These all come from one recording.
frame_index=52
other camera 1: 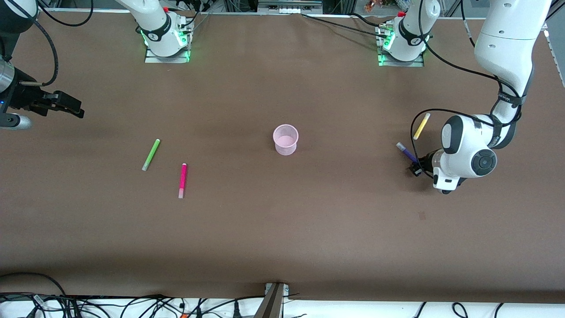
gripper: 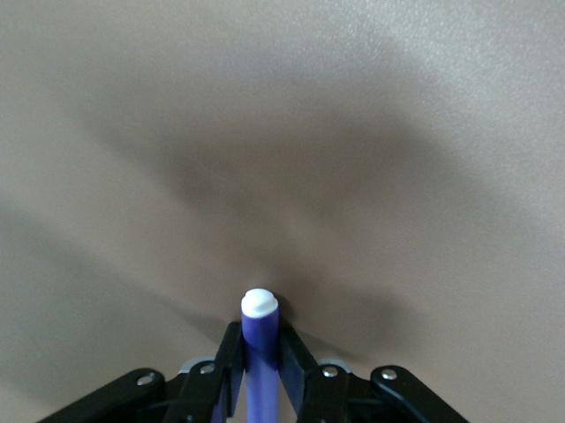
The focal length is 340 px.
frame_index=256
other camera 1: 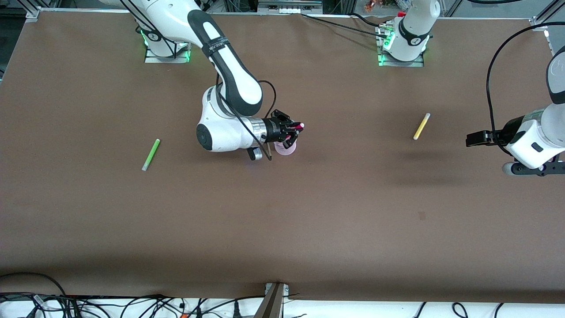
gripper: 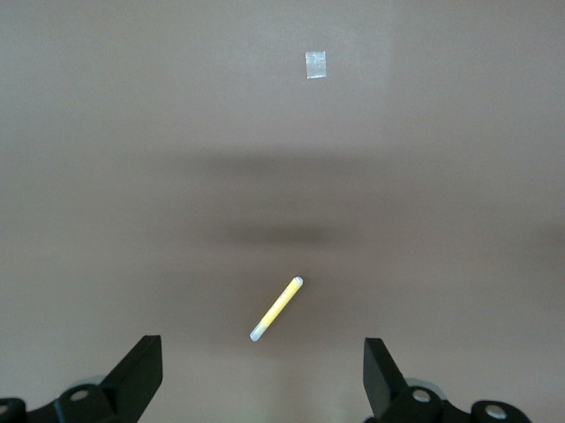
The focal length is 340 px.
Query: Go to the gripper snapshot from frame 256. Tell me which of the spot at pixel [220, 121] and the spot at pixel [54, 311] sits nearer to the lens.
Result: The spot at pixel [220, 121] is closer to the camera.
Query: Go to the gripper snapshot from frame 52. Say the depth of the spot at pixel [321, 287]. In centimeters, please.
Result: I'd estimate 13.9 cm.
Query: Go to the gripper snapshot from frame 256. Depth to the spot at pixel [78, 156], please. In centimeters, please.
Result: 46.8 cm.
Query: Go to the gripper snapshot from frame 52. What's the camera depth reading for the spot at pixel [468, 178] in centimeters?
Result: 11.4 cm.
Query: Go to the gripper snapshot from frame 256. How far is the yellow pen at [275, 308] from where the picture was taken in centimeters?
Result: It's about 52.6 cm away.
